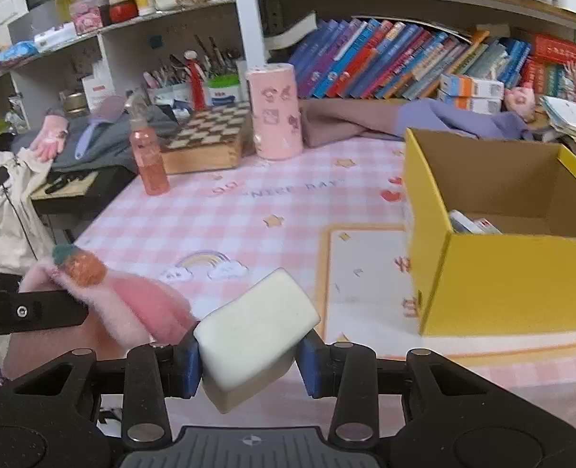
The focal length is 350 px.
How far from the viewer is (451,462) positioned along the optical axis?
0.045m

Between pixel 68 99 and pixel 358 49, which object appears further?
pixel 68 99

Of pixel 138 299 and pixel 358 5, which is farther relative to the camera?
pixel 358 5

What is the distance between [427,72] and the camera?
2.328ft

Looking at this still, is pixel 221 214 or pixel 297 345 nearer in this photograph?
pixel 297 345

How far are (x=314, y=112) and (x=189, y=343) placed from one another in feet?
2.097

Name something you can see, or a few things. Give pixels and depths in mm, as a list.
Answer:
- open yellow box [522, 280]: 241 mm
- white rectangular block [257, 332]: 119 mm

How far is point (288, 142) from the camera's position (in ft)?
1.980

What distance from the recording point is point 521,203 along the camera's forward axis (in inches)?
16.48

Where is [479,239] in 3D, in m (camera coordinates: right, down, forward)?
(0.137, 0.003, 0.228)

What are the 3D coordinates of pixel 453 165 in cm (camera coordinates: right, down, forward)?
(21.1, -8.6, 41.0)

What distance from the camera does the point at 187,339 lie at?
0.113m

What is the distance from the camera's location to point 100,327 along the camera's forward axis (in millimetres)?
150

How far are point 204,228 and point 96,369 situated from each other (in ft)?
1.296

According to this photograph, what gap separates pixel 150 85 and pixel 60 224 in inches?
18.53

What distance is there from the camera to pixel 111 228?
488 mm

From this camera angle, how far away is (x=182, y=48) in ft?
3.062

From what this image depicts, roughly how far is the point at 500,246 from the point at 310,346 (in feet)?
0.625
